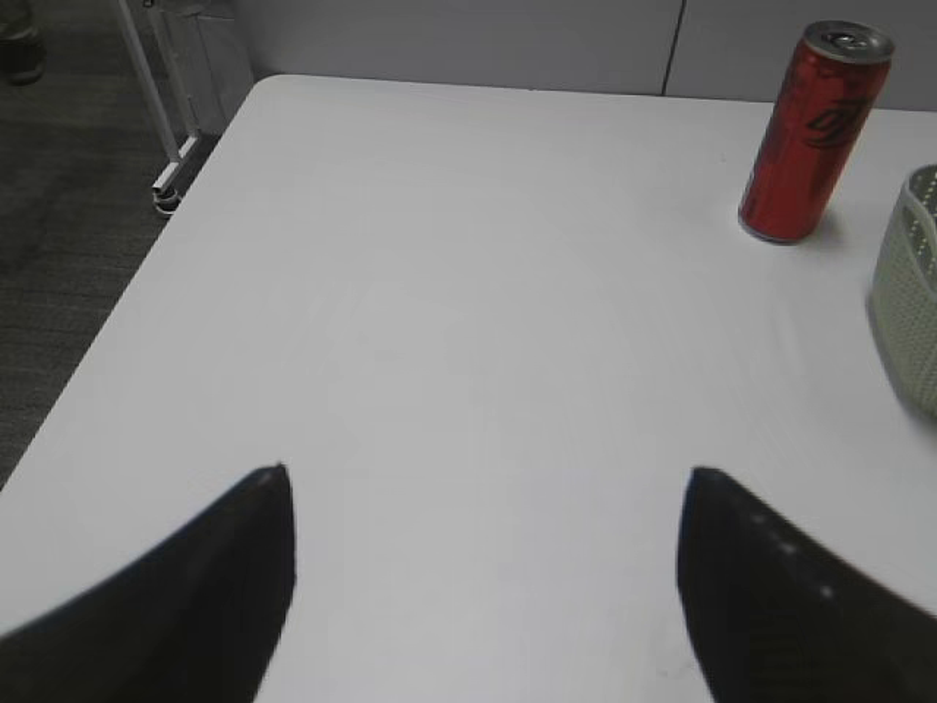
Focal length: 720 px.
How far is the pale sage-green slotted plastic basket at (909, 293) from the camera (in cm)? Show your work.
True size ≈ 12.9 cm
Edges: (901, 186), (901, 402)
Size in pixels = 402 - 186 = 216 px
Distance from the camera = focal length * true size / size in pixels = 720 * 12.9 / 216 = 43.0 cm
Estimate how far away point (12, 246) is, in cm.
156.8
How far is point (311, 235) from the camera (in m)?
0.54
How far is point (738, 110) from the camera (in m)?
0.66
